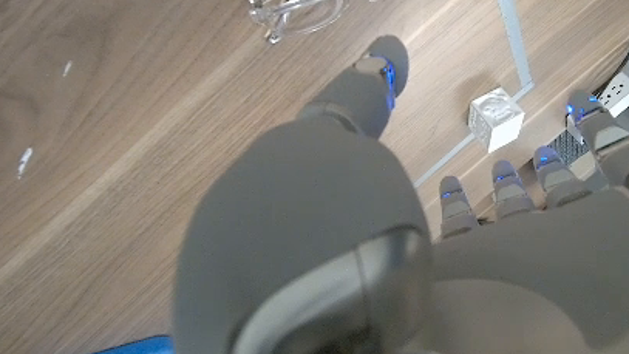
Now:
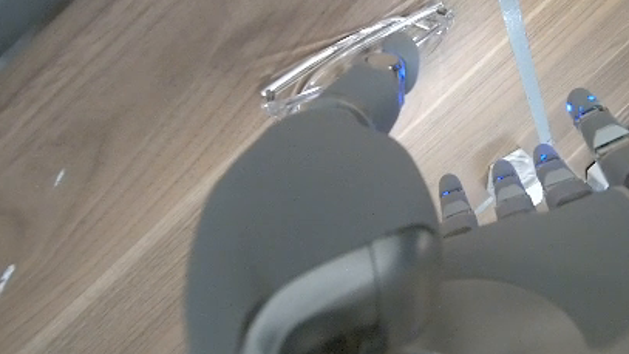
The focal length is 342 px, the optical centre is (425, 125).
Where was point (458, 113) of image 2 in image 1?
[439, 44]
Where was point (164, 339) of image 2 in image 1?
[168, 236]
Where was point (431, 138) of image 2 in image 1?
[413, 67]
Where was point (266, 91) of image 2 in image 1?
out of view
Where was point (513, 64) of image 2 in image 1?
out of view
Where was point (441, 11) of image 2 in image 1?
out of view
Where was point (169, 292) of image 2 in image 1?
[170, 192]
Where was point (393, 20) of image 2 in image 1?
out of view
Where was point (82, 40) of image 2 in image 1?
out of view
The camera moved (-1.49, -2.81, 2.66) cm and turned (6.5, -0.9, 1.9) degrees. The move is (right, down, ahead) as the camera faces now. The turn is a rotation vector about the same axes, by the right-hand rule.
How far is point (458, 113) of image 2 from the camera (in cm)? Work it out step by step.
Same point in image 1: (439, 44)
Lens distortion: small, but non-square pixels can throw off triangulation
Estimated depth ≈ 35.4 cm
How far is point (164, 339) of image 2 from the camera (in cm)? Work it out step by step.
Same point in image 1: (168, 236)
Lens distortion: small, but non-square pixels can throw off triangulation
Estimated depth ≈ 31.5 cm
